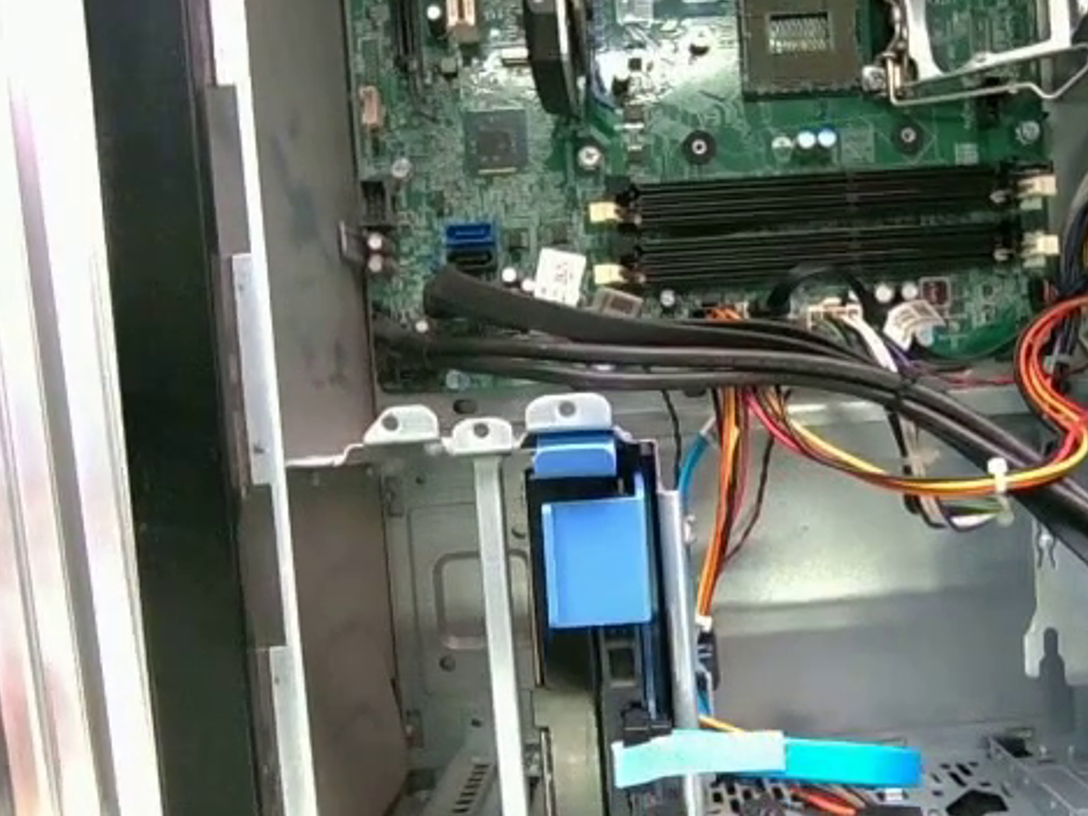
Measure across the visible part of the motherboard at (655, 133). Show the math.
Physical size: about 24.5 cm
Endpoints: (356, 133), (1044, 133)
Apparent size = 1044 - 356 = 688 px
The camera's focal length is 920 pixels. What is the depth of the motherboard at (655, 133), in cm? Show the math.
Distance from the camera = focal length * physical size / apparent size = 920 * 24.5 / 688 = 32.8 cm
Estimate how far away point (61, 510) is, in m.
0.35
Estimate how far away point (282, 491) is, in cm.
17.8
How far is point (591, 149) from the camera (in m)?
0.32
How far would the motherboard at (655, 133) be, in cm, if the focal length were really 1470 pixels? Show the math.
Distance from the camera = focal length * physical size / apparent size = 1470 * 24.5 / 688 = 52.3 cm
